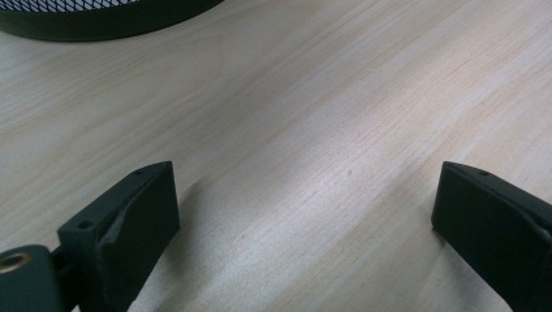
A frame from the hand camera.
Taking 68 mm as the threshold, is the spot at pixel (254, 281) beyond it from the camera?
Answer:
Yes.
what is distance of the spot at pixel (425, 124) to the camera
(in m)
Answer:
About 0.120 m.
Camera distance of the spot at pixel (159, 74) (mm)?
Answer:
About 134 mm.
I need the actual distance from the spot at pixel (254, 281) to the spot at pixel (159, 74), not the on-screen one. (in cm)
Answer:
About 10.2 cm.
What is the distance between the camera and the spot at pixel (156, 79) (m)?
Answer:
About 0.133 m.
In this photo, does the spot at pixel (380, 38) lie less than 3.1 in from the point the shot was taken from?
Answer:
No.
